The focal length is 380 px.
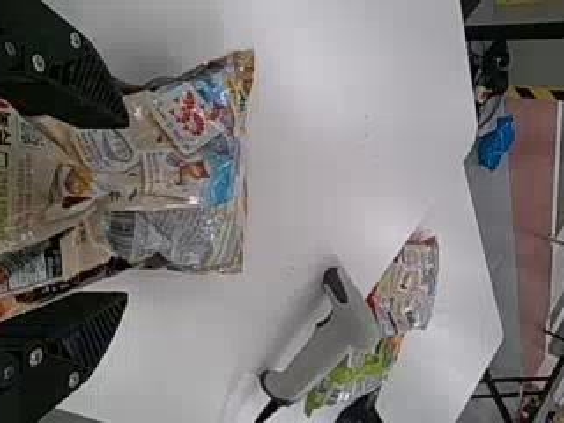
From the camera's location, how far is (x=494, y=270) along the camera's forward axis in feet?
11.854

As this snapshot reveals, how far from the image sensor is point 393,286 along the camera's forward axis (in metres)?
0.598

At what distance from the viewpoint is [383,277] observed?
1.933 feet

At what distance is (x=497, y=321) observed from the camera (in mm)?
1316

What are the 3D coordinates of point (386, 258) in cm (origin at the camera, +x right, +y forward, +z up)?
(15.1, 56.4, -6.8)

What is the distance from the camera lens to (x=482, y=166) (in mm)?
2631

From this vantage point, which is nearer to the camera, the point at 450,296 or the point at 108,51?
the point at 108,51

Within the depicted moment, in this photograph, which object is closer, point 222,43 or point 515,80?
point 222,43

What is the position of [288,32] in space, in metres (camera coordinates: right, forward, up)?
(0.005, 0.321, 0.151)

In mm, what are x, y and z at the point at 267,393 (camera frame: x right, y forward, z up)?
(-20, 478, -229)

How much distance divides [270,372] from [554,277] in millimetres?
6486

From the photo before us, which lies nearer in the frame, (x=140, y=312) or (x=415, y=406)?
(x=140, y=312)

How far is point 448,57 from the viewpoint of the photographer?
501 mm

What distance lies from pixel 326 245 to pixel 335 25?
0.236m

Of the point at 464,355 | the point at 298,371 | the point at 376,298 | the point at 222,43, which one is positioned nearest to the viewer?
the point at 222,43

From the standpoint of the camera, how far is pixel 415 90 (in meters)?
0.473

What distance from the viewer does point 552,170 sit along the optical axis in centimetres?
380.6

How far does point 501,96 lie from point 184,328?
2.541 meters

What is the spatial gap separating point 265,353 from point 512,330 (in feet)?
18.156

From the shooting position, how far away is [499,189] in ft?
9.873

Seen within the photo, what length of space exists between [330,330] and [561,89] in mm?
2459

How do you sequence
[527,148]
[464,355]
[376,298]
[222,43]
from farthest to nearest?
1. [527,148]
2. [464,355]
3. [376,298]
4. [222,43]

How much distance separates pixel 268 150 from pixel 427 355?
823mm
